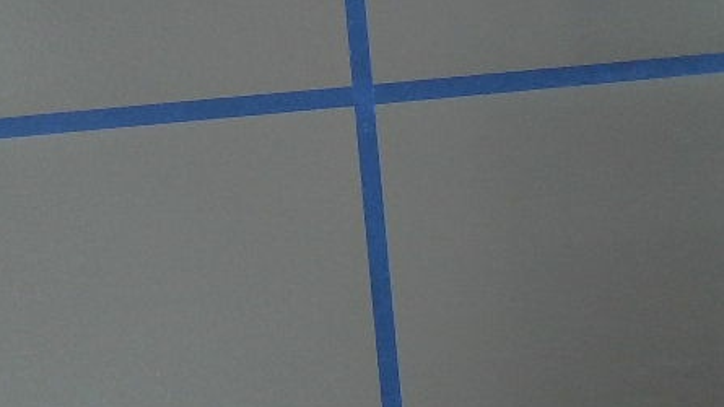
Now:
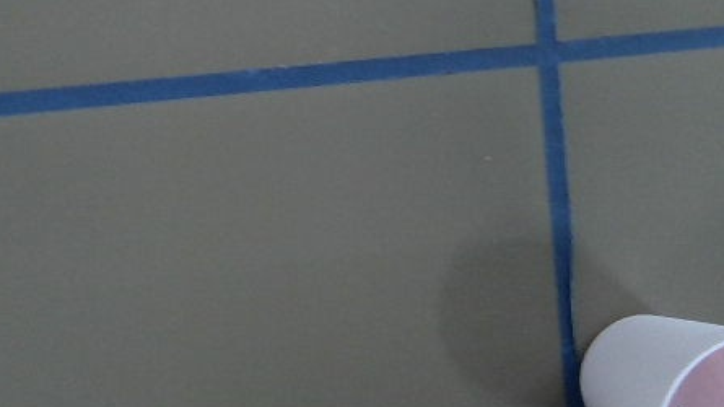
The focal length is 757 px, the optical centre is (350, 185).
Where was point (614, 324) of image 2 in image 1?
out of view
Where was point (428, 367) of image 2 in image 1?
out of view
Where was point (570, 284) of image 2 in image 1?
out of view
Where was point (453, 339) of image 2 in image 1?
out of view
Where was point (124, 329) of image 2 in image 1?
out of view
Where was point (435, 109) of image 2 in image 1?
out of view
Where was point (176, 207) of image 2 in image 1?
out of view
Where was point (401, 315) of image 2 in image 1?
out of view
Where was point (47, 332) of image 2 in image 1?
[718, 257]
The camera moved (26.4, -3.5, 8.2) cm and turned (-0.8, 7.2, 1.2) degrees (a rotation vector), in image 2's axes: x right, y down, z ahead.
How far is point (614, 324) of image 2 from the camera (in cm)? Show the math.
Match in image 1: out of view, so can't triangulate
Depth ≈ 35.0 cm
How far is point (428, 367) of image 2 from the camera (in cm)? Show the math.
Match in image 1: out of view, so can't triangulate
Depth ≈ 34.3 cm
